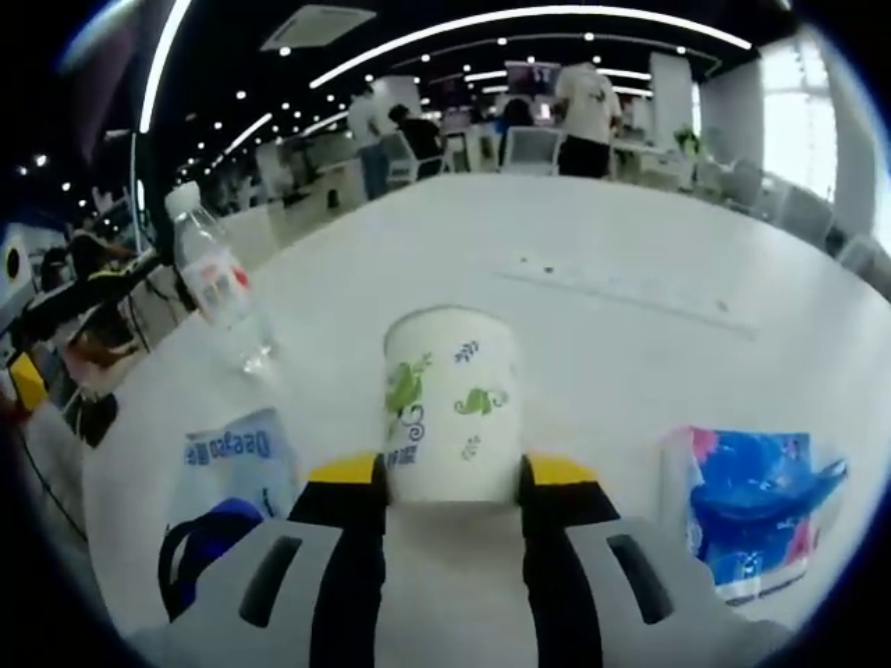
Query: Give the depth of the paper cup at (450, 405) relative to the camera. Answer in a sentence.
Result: In this image, the depth of the paper cup at (450, 405) is roughly 3.9 inches.
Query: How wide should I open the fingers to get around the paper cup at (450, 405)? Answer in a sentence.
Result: The real-world width of the paper cup at (450, 405) is close to 2.1 inches.
